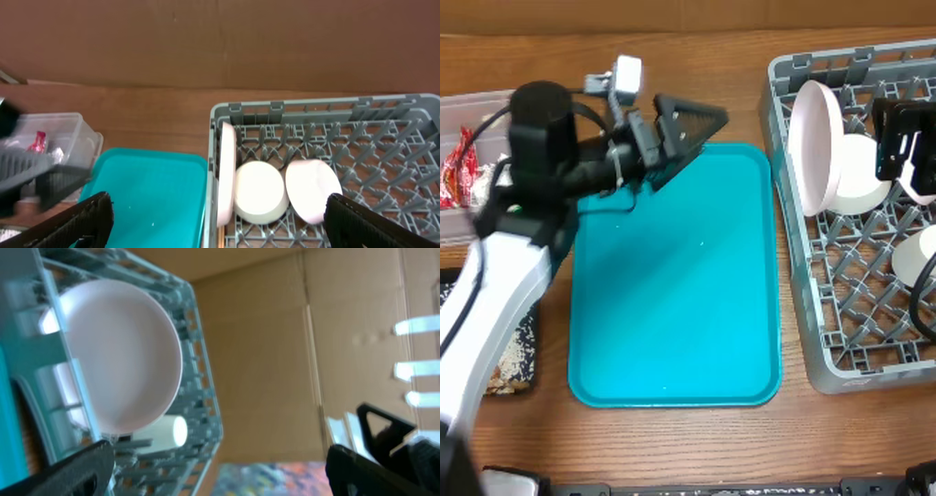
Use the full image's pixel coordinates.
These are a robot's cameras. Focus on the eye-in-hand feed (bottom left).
The axial distance from the jaws to the plate at <121, 357> is 7.7 inches.
The lateral offset of the plate at <121, 357> from the gripper fingertips is 5.1 inches to the left.
